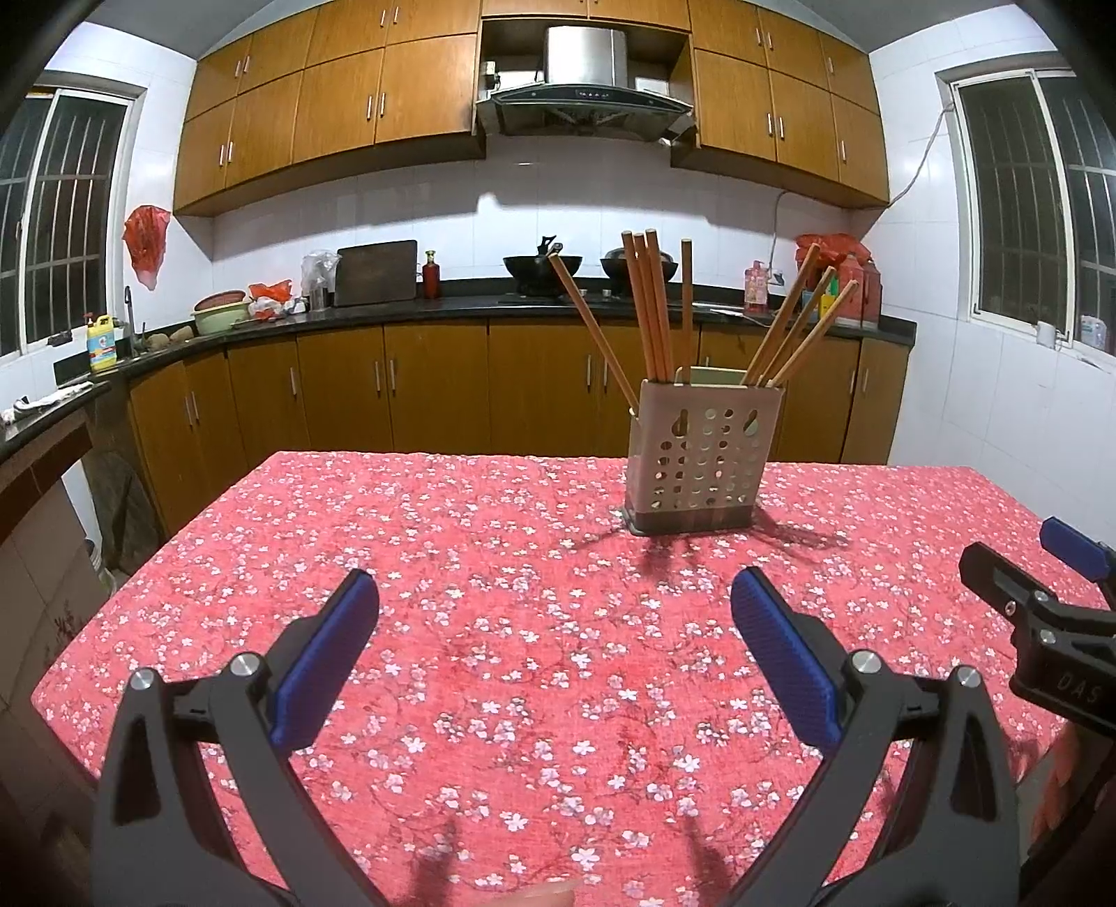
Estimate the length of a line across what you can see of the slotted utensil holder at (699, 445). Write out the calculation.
True size ~ 15.9 cm
Edges: (696, 532), (710, 368)
Size in pixels = sqrt((710 - 696)**2 + (532 - 368)**2) = 165 px
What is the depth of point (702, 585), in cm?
32.0
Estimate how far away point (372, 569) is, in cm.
32.7
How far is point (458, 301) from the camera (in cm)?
161.2
